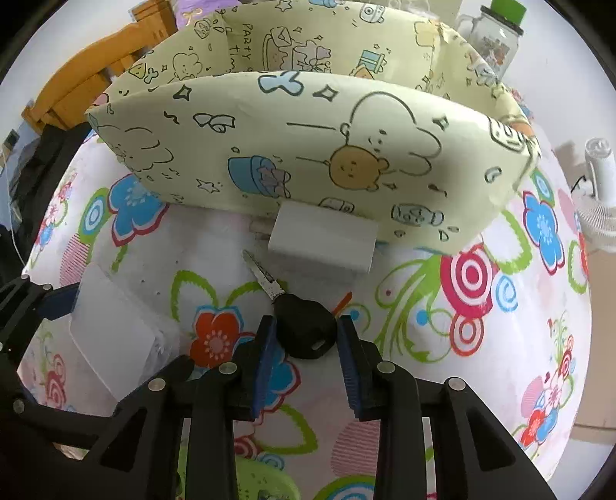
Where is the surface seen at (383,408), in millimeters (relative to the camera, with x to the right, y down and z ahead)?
(25, 47, 63)

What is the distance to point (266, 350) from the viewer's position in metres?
0.091

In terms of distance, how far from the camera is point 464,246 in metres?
0.102

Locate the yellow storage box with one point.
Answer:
(308, 154)

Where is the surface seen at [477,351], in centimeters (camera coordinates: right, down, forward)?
(11.1, 5.7, 11.5)

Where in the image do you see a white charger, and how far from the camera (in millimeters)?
(322, 244), 100 millimeters

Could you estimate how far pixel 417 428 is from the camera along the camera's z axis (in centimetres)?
4.7

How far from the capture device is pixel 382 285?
0.130 meters

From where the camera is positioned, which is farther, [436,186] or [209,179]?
[209,179]

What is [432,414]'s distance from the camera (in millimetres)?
62

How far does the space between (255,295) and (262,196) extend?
0.055 meters

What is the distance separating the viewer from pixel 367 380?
72 millimetres

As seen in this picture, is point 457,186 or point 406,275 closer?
point 457,186

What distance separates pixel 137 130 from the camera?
0.070 meters

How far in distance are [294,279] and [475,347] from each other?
12.5 centimetres

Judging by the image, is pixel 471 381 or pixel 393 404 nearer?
pixel 393 404

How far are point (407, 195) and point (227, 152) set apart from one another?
70mm

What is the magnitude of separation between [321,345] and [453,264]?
98 mm

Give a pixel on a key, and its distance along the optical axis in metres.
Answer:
(304, 329), 0.116 metres

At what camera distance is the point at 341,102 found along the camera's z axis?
0.050 meters
